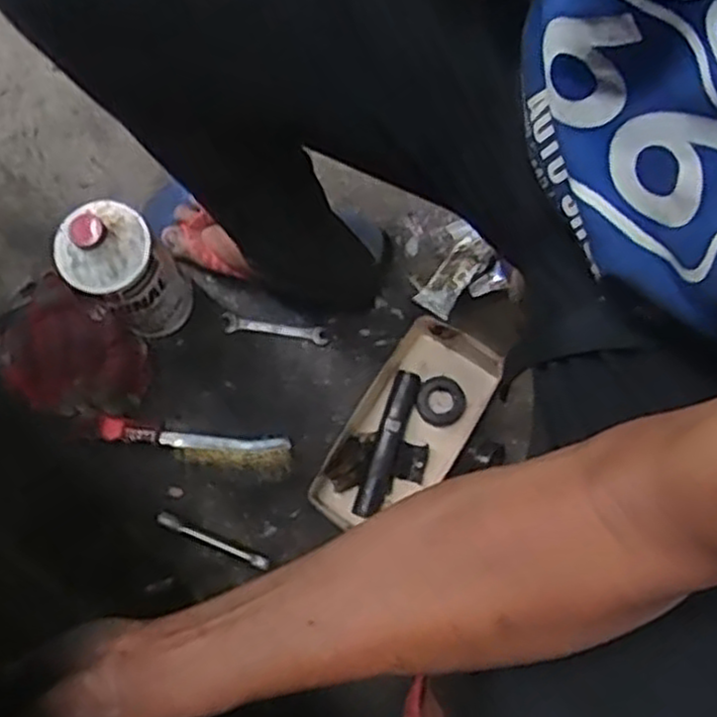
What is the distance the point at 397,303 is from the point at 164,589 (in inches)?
15.33

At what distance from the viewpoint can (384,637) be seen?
34.2 cm

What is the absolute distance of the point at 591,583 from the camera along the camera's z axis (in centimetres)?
31.6

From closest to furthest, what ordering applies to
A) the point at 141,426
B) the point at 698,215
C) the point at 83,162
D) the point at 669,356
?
the point at 698,215
the point at 669,356
the point at 141,426
the point at 83,162

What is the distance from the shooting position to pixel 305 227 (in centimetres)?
71.9

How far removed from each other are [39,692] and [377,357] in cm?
52.7

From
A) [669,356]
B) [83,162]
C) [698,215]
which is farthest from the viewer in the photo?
[83,162]

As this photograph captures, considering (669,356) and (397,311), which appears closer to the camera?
(669,356)

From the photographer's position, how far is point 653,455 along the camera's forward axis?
308 mm

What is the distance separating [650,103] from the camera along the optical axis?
1.084 ft

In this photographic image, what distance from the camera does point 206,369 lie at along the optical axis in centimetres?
83.3

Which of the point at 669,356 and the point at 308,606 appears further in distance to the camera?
the point at 669,356

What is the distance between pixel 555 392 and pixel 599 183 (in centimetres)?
14.7

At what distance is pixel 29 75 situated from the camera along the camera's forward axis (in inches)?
35.82

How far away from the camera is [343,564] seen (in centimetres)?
36.4

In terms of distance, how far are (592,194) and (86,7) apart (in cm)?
32.5

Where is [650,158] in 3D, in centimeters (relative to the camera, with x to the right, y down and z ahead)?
(13.3, -9.1, 34.8)

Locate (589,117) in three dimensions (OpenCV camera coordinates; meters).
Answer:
(0.109, -0.114, 0.363)

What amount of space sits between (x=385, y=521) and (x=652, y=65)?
9.24 inches

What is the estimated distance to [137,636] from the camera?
0.375 meters

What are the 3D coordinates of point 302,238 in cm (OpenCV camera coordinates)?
(-5.3, -11.3, 72.3)

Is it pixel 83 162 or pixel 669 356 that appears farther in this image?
pixel 83 162

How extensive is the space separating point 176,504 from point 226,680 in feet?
1.506
